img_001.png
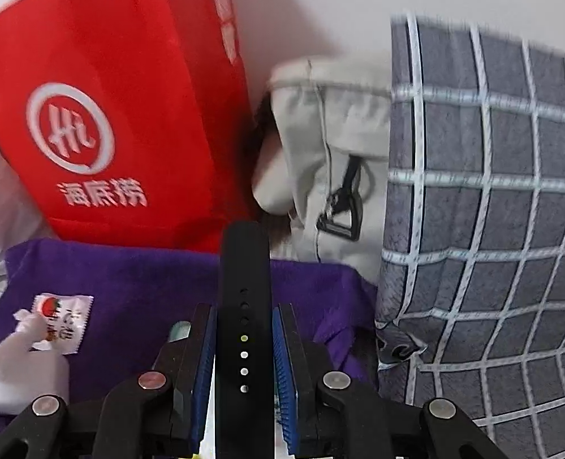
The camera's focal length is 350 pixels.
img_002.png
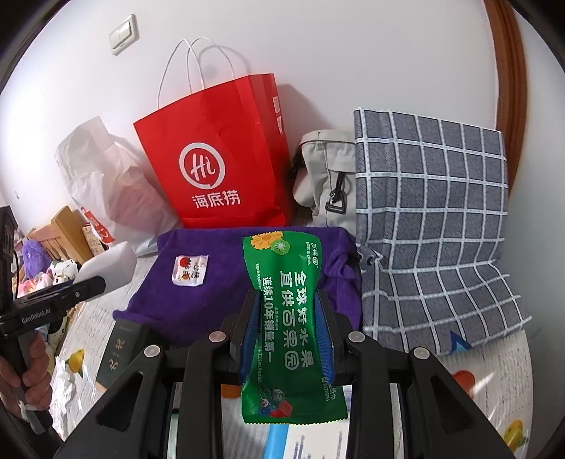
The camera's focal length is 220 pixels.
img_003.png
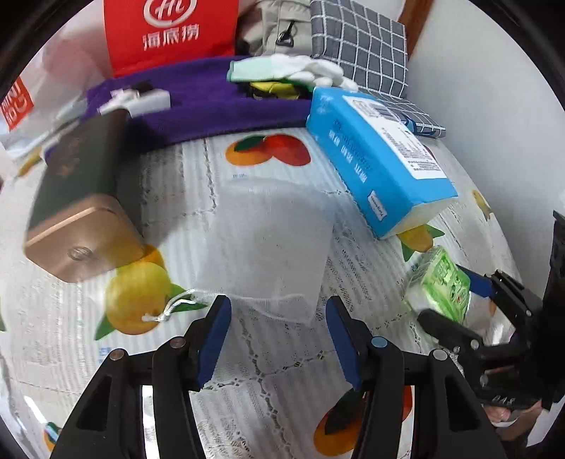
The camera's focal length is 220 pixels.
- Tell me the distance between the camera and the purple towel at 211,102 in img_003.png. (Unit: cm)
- 16.4 cm
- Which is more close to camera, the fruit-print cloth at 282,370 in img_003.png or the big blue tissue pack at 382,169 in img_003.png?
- the fruit-print cloth
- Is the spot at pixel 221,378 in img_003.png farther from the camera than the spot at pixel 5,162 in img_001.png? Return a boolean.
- false
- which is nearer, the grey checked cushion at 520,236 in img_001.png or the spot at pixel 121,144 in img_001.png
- the grey checked cushion at 520,236 in img_001.png
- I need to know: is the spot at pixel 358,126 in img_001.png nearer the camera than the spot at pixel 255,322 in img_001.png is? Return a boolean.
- false
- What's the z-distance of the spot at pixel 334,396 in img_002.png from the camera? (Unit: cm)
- 8.5 cm
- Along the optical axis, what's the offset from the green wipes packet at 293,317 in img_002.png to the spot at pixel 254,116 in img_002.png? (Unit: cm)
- 14.7 cm
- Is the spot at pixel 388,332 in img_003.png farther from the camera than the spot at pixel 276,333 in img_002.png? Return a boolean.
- true
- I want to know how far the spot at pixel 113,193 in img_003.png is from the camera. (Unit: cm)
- 8.9 cm
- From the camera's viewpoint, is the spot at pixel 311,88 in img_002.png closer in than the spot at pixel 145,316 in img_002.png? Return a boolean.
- false
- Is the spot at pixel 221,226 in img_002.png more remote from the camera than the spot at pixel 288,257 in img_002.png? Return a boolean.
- true
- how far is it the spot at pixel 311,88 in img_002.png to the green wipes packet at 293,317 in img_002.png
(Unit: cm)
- 37.2 cm
